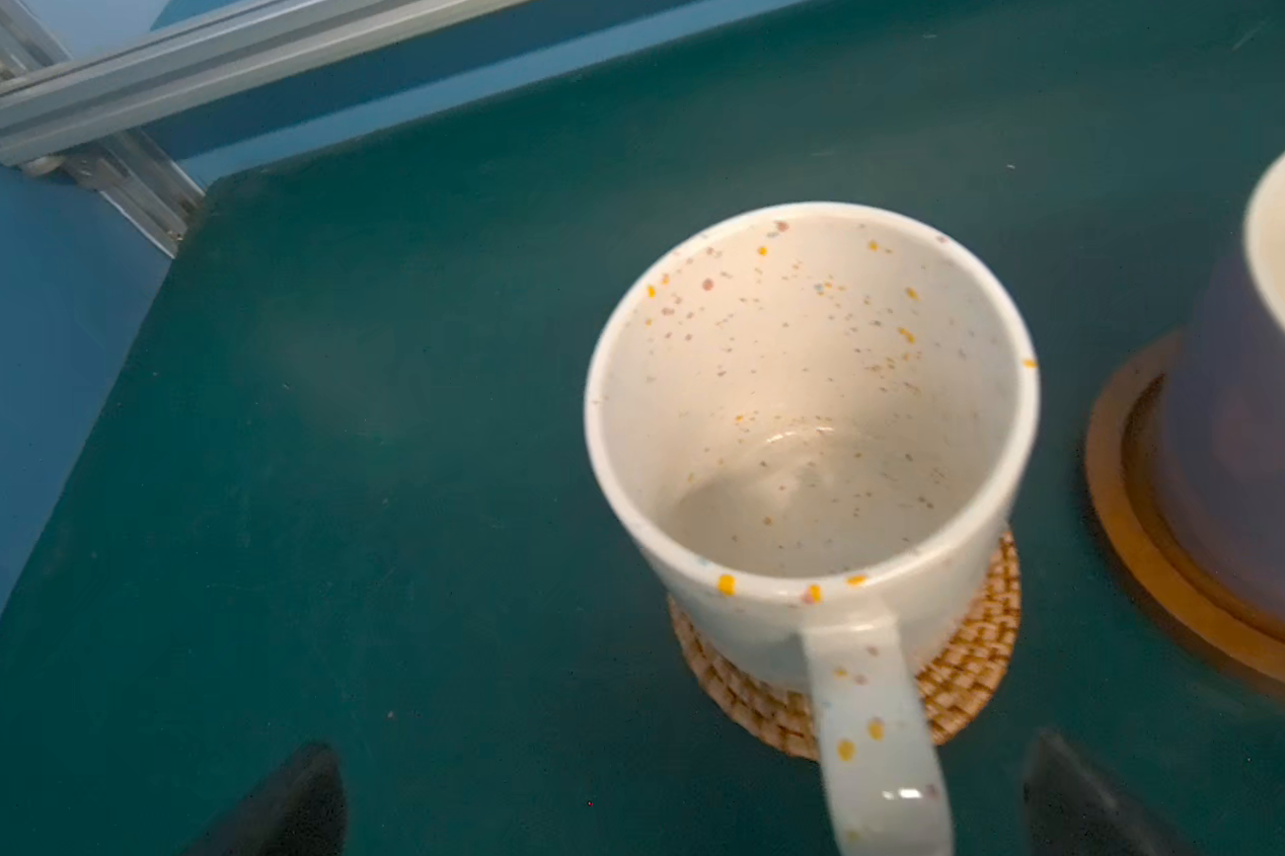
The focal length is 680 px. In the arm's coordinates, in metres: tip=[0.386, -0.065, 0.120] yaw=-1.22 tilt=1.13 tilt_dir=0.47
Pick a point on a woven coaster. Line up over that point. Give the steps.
Woven coaster: pixel (970, 653)
Spot straight below the gripper: (773, 834)
Error right in the picture ≈ 0.057 m
Error up in the picture ≈ 0.037 m
Picture right, in the arm's axes = (cos(yaw), sin(yaw)) = (cos(-1.22), sin(-1.22)) = (0.344, -0.939)
Picture up, in the arm's axes = (-sin(yaw), cos(yaw)) = (0.939, 0.344)
Move = error right × picture right + error up × picture up = 0.057 × (0.344, -0.939) + 0.037 × (0.939, 0.344) = (0.054, -0.041) m
Goal = tip + move = (0.386, -0.065) + (0.054, -0.041) = (0.440, -0.106) m
Distance to move = √(0.054² + (-0.041)²) = 0.068 m
Already lined up (within 0.02 m)? 0.068 ≥ 0.02, so no
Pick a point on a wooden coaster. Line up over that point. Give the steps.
Wooden coaster: pixel (1129, 527)
Spot straight below the gripper: (773, 834)
Error right in the picture ≈ 0.105 m
Error up in the picture ≈ 0.064 m
Picture right, in the arm's axes = (cos(yaw), sin(yaw)) = (cos(-1.22), sin(-1.22)) = (0.344, -0.939)
Picture up, in the arm's axes = (-sin(yaw), cos(yaw)) = (0.939, 0.344)
Move = error right × picture right + error up × picture up = 0.105 × (0.344, -0.939) + 0.064 × (0.939, 0.344) = (0.096, -0.077) m
Goal = tip + move = (0.386, -0.065) + (0.096, -0.077) = (0.482, -0.142) m
Distance to move = √(0.096² + (-0.077)²) = 0.123 m
Already lined up (within 0.02 m)? 0.123 ≥ 0.02, so no
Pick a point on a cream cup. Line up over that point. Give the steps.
Cream cup: pixel (813, 390)
Spot straight below the gripper: (773, 834)
Error right in the picture ≈ 0.025 m
Error up in the picture ≈ 0.101 m
Picture right, in the arm's axes = (cos(yaw), sin(yaw)) = (cos(-1.22), sin(-1.22)) = (0.344, -0.939)
Picture up, in the arm's axes = (-sin(yaw), cos(yaw)) = (0.939, 0.344)
Move = error right × picture right + error up × picture up = 0.025 × (0.344, -0.939) + 0.101 × (0.939, 0.344) = (0.103, 0.011) m
Goal = tip + move = (0.386, -0.065) + (0.103, 0.011) = (0.489, -0.054) m
Distance to move = √(0.103² + 0.011²) = 0.104 m
Already lined up (within 0.02 m)? 0.104 ≥ 0.02, so no
